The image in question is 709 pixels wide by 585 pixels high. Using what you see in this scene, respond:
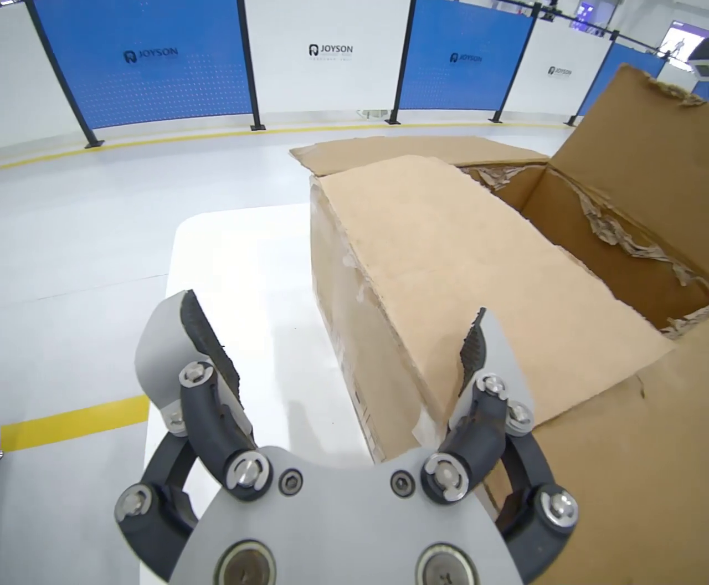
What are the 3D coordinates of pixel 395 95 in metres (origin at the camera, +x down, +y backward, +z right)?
(-2.123, -2.692, 0.532)

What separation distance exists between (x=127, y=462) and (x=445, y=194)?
3.586ft

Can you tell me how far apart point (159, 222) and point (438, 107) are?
3.090m

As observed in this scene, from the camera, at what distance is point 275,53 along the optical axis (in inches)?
84.78

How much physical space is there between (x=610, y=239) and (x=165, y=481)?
396mm

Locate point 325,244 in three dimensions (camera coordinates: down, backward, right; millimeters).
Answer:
(-49, -238, -16)

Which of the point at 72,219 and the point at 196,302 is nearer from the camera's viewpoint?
the point at 196,302

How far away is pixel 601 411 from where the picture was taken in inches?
4.44

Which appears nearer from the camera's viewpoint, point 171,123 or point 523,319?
point 523,319

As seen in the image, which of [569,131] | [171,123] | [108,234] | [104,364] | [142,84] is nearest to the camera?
[104,364]

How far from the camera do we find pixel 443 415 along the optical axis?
0.364 feet

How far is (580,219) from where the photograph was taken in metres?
0.285

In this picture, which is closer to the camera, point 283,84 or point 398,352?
point 398,352

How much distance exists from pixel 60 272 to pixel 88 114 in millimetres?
1784

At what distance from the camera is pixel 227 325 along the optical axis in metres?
0.312

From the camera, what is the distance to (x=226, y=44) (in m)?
2.004

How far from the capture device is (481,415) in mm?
75

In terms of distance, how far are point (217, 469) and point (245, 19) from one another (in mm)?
3010

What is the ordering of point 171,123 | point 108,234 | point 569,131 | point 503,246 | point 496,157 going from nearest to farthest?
point 503,246
point 496,157
point 108,234
point 171,123
point 569,131

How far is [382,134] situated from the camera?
259.1 cm

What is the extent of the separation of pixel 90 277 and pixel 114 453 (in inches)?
34.67

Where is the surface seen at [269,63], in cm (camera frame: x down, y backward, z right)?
(-203.8, -219.8, -65.0)

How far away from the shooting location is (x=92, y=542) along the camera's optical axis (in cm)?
62.5
